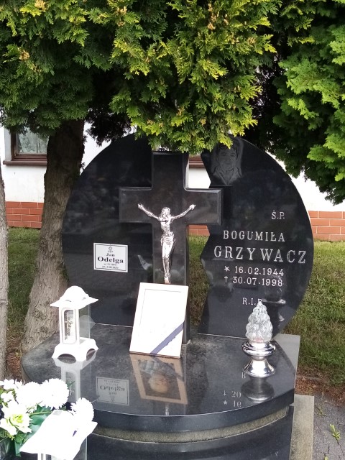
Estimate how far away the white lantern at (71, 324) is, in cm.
154.4
